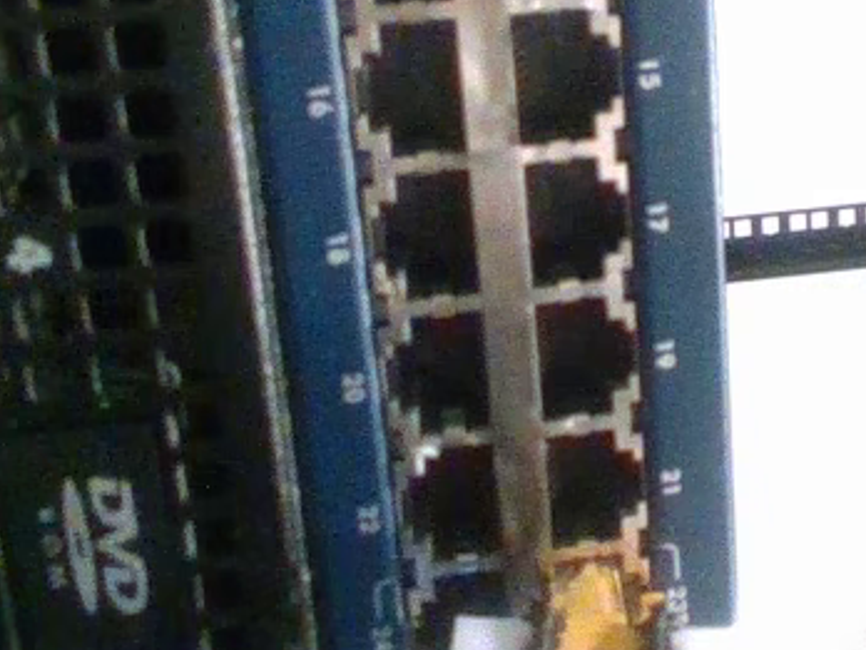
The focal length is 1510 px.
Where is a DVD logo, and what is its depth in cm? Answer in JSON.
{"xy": [105, 564], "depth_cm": 13.9}
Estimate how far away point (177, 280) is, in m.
0.13
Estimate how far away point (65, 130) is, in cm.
12.9
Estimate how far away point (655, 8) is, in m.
0.14
